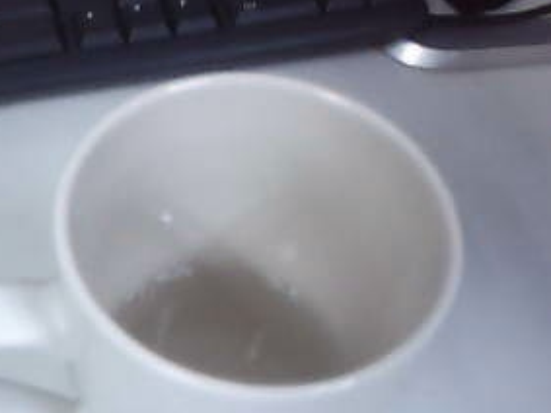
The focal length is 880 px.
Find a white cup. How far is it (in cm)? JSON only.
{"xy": [252, 221], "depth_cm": 23.8}
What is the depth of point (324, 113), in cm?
20.4
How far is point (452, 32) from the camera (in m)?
0.377
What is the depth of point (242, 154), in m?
0.219
